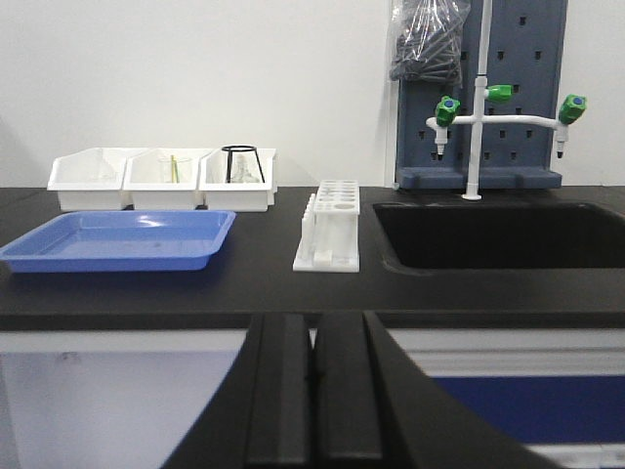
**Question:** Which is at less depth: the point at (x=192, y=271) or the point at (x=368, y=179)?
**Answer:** the point at (x=192, y=271)

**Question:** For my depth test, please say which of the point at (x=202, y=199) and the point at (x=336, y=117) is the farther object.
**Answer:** the point at (x=336, y=117)

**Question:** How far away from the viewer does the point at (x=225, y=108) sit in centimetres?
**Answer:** 126 centimetres

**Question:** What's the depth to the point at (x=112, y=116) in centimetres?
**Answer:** 127 centimetres

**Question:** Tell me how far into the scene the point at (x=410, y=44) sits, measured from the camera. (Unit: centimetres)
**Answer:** 114 centimetres

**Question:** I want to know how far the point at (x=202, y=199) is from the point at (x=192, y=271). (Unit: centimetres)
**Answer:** 38 centimetres

